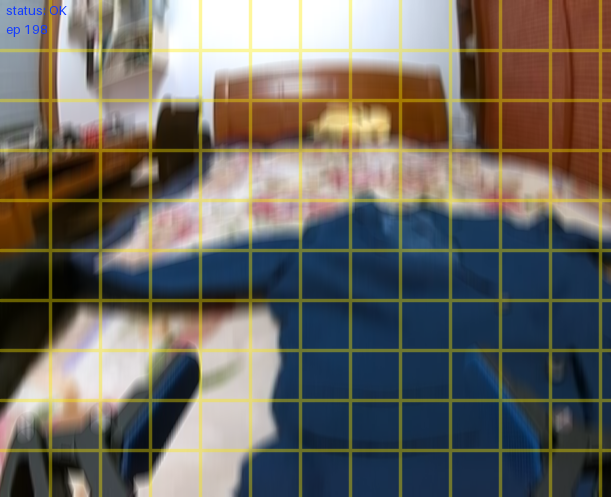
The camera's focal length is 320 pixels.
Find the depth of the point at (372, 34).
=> around 62 in
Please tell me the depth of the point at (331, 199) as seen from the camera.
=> around 29 in
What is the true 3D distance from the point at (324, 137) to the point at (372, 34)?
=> around 31 in
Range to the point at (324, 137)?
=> around 60 in
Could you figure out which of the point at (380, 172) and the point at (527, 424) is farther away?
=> the point at (380, 172)
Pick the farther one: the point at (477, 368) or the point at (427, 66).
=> the point at (427, 66)
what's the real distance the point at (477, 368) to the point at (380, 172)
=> around 39 in
